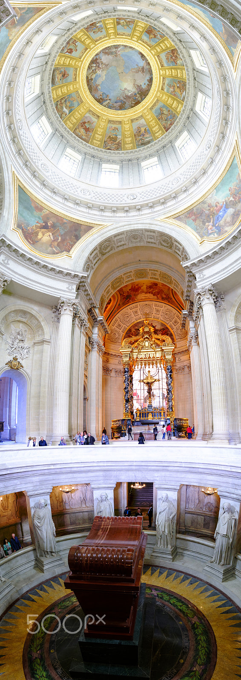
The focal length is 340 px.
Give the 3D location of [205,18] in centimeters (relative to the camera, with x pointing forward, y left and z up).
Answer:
(1123, -278, 1050)

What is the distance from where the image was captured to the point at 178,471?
943 centimetres

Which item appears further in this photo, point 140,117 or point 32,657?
point 140,117

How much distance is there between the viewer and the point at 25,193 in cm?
1548

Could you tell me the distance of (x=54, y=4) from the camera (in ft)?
31.2

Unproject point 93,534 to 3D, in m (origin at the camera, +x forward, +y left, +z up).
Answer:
(6.28, 0.50, -3.54)

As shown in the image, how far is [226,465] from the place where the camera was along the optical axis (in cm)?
841

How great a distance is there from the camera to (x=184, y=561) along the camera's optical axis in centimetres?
869

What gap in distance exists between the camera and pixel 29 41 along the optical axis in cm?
1245

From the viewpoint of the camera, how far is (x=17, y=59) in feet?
42.0

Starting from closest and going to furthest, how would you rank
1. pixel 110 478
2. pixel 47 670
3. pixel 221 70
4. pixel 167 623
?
1. pixel 47 670
2. pixel 167 623
3. pixel 110 478
4. pixel 221 70

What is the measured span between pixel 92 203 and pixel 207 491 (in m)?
14.4

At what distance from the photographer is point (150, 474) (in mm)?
9734

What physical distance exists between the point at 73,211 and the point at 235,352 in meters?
10.5

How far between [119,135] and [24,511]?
1967 centimetres

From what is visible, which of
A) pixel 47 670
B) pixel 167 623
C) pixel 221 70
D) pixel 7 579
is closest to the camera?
pixel 47 670

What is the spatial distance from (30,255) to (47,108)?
27.1ft

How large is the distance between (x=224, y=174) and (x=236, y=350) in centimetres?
758

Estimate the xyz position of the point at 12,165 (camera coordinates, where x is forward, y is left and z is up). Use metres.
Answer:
(14.70, 4.62, 7.43)

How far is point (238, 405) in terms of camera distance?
13781 mm

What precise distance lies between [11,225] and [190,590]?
1409 centimetres

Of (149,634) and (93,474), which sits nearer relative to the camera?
(149,634)

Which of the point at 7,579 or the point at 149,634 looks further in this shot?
the point at 7,579
